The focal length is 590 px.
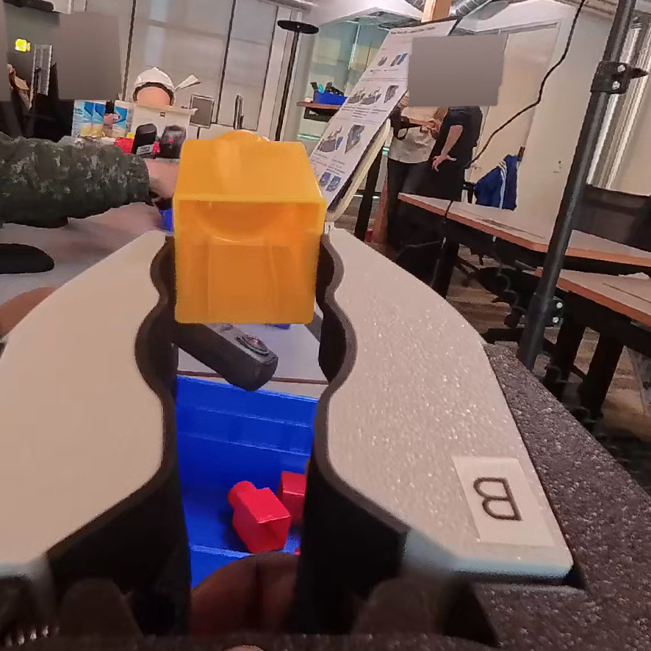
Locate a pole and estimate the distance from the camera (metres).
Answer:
(596,127), 0.768 metres

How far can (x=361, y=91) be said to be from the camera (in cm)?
133.3

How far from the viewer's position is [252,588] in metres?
0.33

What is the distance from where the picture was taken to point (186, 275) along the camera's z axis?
0.12 m

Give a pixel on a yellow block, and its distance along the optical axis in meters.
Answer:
(244, 250), 0.122 meters

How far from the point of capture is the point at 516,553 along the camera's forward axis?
0.07m

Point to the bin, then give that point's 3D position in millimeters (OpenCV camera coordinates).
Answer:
[236,418], at (-85, 80, 532)

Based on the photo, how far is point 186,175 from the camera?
123 mm

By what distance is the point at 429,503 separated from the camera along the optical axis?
0.242 ft

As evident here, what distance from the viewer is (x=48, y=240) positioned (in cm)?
117.4

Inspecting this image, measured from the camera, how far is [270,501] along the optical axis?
500 millimetres
